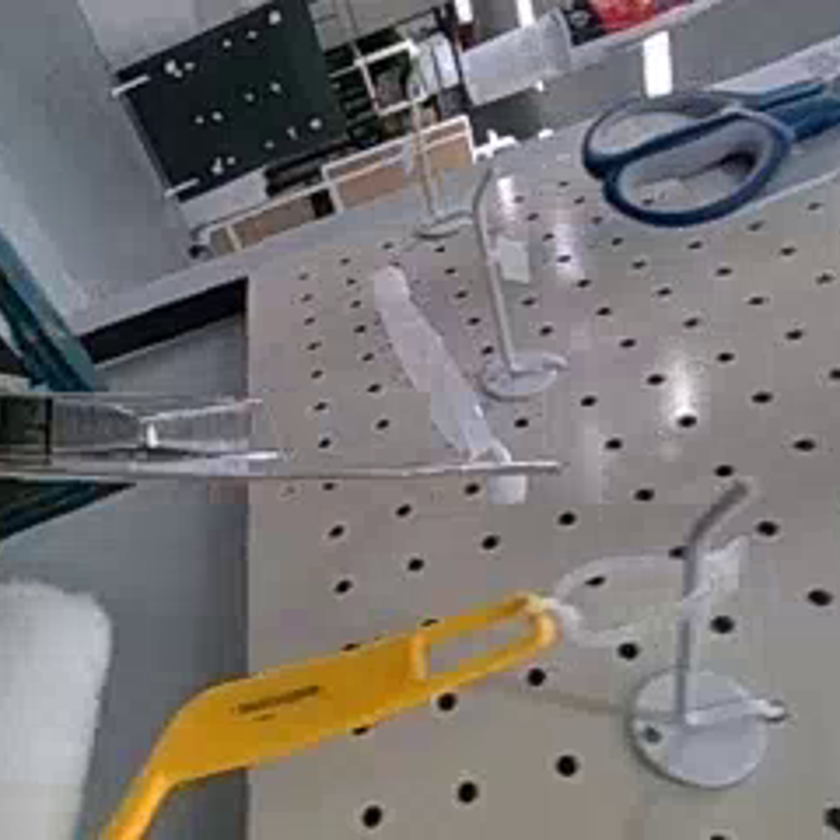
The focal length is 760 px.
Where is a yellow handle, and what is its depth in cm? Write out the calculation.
Location: (292, 719)
Opposite edges: (132, 783), (542, 595)
Apparent size = sqrt((542 - 132)**2 + (783 - 595)**2) = 451 px
True size ~ 10.3 cm
Distance from the camera = focal length * true size / apparent size = 760 * 10.3 / 451 = 17.4 cm
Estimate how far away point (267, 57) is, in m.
4.051
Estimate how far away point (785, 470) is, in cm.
26.1
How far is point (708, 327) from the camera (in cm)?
32.9
